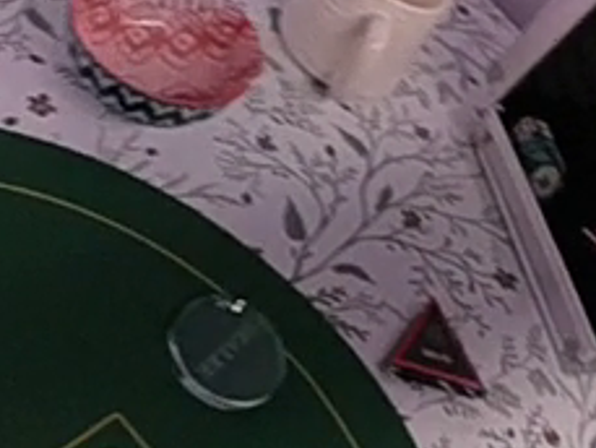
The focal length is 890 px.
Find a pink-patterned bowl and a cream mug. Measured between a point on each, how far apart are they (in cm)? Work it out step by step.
Pink-patterned bowl: at (167, 50), depth ≈ 52.8 cm
Cream mug: at (365, 11), depth ≈ 56.7 cm
Difference in the image plane ≈ 12.4 cm
Depth difference = 56.7 − 52.8 = 3.9 cm
Distance = √(difference in the image plane² + depth difference²) = √(12.4² + 3.9²) = 13.0 cm
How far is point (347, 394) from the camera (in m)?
0.454
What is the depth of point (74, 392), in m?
0.374
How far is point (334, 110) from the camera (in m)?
0.604
